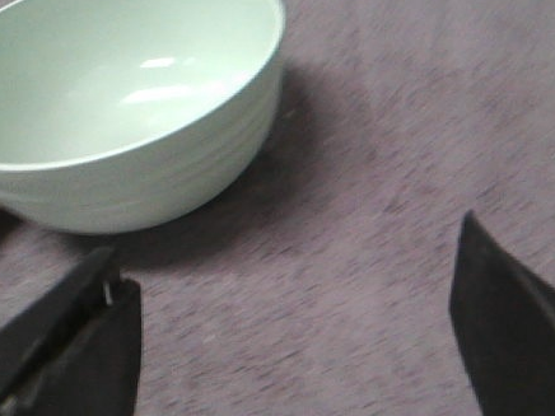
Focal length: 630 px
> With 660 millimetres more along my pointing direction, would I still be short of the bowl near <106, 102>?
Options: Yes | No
No
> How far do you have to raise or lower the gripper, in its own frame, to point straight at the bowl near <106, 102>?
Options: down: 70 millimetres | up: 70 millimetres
down: 70 millimetres
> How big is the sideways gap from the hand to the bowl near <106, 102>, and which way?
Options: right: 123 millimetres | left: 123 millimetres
left: 123 millimetres
